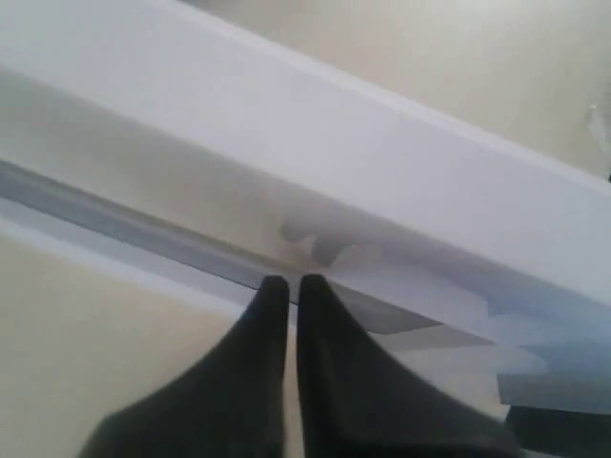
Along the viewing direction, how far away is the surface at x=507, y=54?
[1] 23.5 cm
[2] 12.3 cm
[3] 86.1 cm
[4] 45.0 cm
[4]
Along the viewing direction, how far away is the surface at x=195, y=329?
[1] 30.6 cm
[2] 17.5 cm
[1]
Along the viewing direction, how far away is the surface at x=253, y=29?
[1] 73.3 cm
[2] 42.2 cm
[2]
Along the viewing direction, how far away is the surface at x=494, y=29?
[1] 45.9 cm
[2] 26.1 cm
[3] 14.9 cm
[1]
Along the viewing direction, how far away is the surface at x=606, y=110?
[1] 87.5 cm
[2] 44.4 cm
[2]
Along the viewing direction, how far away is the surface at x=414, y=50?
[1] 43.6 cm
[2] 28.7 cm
[1]
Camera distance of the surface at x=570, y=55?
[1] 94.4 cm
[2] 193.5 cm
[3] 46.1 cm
[3]
